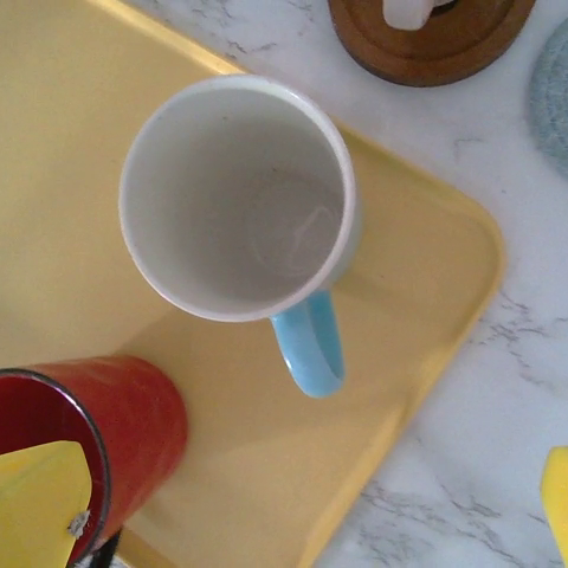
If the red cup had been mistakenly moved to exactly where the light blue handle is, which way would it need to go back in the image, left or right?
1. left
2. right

1

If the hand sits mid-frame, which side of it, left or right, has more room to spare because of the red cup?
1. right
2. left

1

